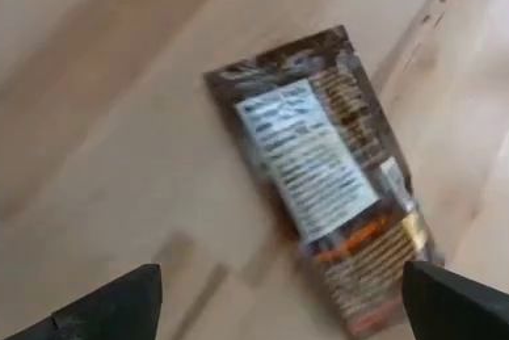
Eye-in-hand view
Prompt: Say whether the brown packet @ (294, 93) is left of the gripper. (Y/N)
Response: N.

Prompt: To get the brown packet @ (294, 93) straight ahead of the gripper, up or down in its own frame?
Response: Up.

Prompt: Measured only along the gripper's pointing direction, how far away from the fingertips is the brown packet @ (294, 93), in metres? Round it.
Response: Around 0.09 metres.

